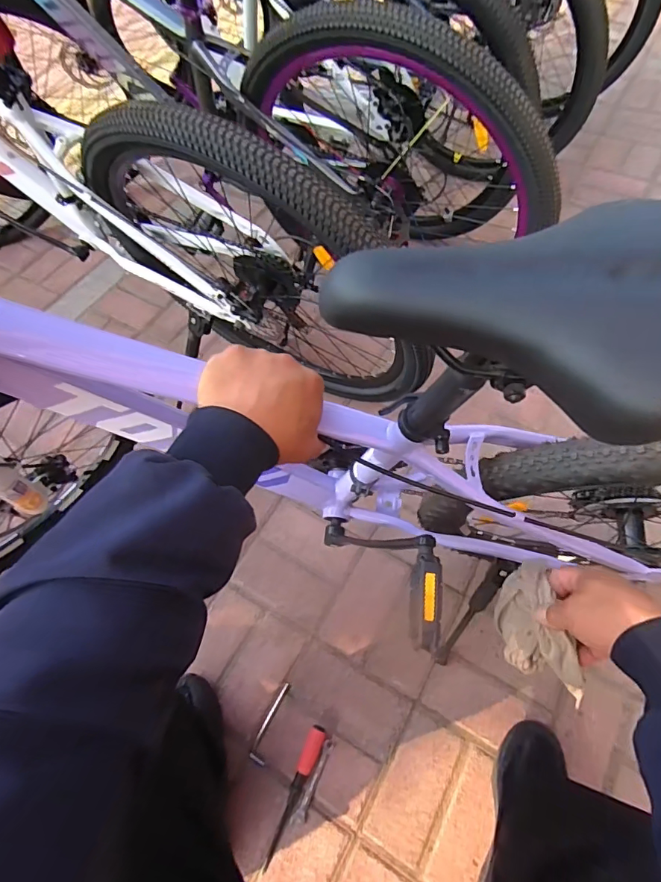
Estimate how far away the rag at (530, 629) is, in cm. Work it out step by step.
Opposite edges: (523, 562), (576, 708)
True size parallel to the image plane ≈ 16.5 cm
Size in pixels = √((576 - 523)² + (708 - 562)²) = 155 px
Focal length ≈ 480 px
Depth = focal length × true size / size in pixels = 480 × 16.5 / 155 = 51.1 cm
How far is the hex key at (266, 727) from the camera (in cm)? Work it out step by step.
Opposite edges: (285, 682), (258, 765)
True size parallel to the image plane ≈ 14.8 cm
Size in pixels = √((285 - 258)² + (765 - 682)²) = 87 px
Depth = focal length × true size / size in pixels = 480 × 14.8 / 87 = 81.7 cm
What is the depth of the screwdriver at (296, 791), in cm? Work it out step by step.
Opposite edges: (320, 727), (263, 873)
True size parallel to the image plane ≈ 24.7 cm
Size in pixels = √((320 - 263)² + (873 - 727)²) = 157 px
Depth = focal length × true size / size in pixels = 480 × 24.7 / 157 = 75.5 cm
